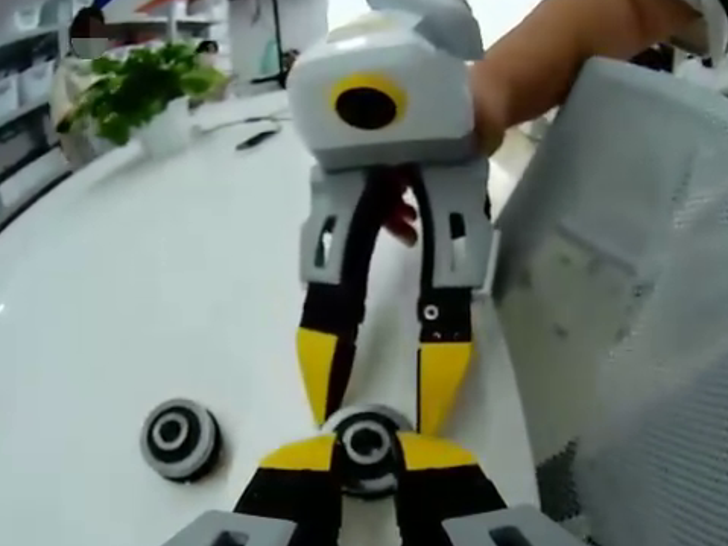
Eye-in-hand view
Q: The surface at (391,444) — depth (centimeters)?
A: It's about 11.3 cm away.
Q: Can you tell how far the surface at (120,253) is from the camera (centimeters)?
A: Looks like 28.3 cm.
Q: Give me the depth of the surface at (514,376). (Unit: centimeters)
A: Depth: 16.0 cm.
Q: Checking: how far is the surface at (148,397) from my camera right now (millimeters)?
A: That's 150 mm.
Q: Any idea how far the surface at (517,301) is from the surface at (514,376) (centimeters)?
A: Somewhere around 7.9 cm.
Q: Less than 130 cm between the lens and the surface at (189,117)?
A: yep
